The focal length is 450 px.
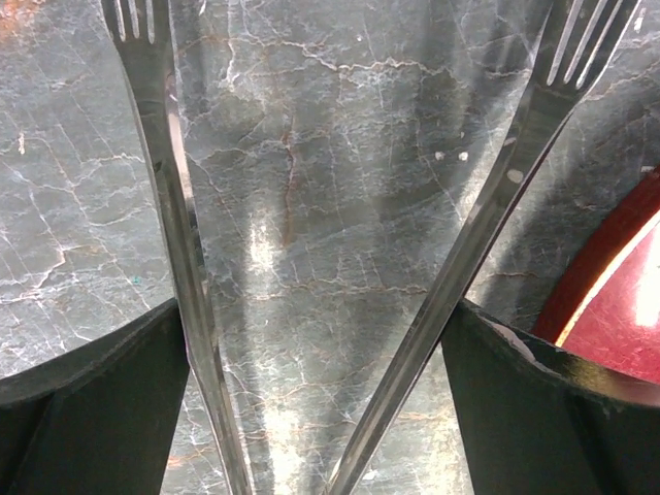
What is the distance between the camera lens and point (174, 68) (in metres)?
0.13

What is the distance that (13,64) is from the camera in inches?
5.04

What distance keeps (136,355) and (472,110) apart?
0.11 metres

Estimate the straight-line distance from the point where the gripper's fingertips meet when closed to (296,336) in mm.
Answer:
17

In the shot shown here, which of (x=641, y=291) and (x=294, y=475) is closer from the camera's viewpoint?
(x=641, y=291)

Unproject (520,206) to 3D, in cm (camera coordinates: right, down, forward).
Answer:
(5.9, -1.3, 13.9)

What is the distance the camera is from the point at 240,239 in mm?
146

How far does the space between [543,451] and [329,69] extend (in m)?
0.11

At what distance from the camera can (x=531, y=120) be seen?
0.13 metres

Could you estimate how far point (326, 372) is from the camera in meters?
0.16

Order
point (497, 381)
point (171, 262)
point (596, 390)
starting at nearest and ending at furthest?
point (596, 390) → point (497, 381) → point (171, 262)

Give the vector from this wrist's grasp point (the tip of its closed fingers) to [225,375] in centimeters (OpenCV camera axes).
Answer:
(-3.4, 2.9, 1.7)

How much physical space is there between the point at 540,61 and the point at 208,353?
14.1 centimetres

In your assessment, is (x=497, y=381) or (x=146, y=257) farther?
(x=146, y=257)

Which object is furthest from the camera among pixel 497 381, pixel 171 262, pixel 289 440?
pixel 289 440

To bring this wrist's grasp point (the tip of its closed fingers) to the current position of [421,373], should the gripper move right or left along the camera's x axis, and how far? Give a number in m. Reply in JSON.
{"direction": "right", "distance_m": 0.038}

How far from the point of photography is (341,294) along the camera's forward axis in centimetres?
15.2

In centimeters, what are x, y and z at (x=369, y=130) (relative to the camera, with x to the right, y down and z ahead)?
(1.2, -3.5, 13.2)

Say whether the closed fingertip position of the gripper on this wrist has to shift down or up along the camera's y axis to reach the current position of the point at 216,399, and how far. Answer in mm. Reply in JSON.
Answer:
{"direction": "down", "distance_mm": 39}

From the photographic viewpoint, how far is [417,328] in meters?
0.15

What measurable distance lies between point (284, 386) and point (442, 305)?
66mm

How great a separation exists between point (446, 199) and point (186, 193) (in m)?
0.08

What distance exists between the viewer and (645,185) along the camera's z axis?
133mm

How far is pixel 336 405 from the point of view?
0.555 feet

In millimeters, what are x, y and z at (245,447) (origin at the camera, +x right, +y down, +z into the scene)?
(-34, 80, 178)

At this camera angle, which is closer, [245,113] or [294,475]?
[245,113]

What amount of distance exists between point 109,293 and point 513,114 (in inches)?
5.65
